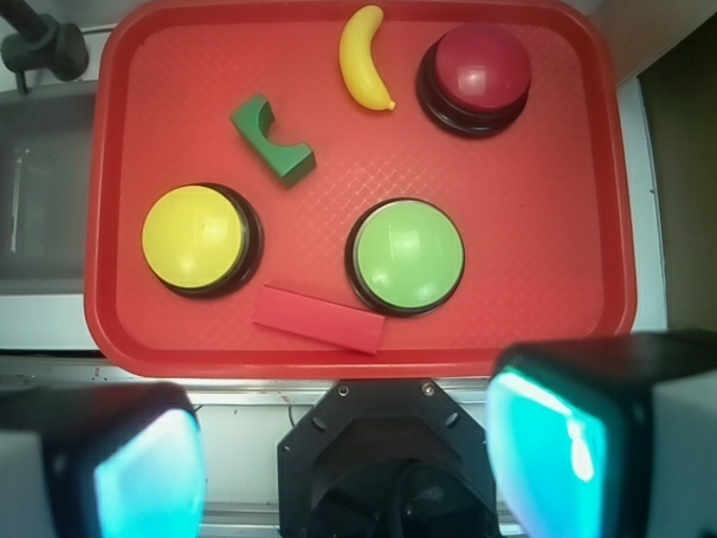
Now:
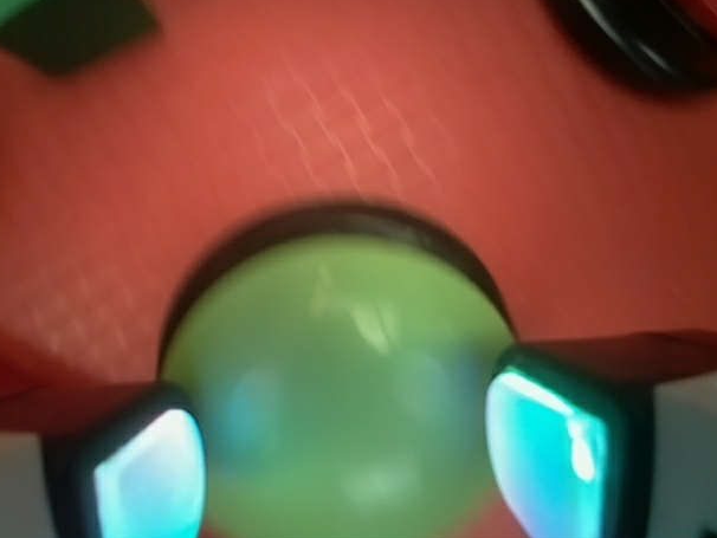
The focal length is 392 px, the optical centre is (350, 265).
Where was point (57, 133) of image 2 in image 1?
[287, 207]
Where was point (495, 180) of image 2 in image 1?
[439, 183]
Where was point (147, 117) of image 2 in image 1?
[317, 194]
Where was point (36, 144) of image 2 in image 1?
[280, 212]
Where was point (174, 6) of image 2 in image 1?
[316, 157]
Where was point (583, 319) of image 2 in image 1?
[492, 224]
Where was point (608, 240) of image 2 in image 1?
[491, 192]
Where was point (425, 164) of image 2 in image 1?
[413, 185]
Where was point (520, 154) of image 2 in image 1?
[445, 171]
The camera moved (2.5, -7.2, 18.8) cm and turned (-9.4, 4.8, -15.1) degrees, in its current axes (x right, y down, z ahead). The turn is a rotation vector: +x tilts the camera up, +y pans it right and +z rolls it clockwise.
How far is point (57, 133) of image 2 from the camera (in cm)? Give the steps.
In image 1: (287, 207)
Lens distortion: too large to triangulate
Depth ≈ 9.8 cm
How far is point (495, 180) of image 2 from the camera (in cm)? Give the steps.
In image 1: (439, 183)
Lens distortion: small
With the camera's turn undone = (439, 183) rotated by (9.4, -4.8, 15.1) degrees = (436, 139)
Shift in x = 436 - 495 = -59 px
Pixels from centre = 436 - 350 = 86 px
Depth = (focal length * move right - pixels from centre * move ahead) / shift = (392 * 2.5 - 86 * 18.8) / (-59) = (980 - 1616.8) / (-59) = -636.8 / (-59) = 10.8 cm
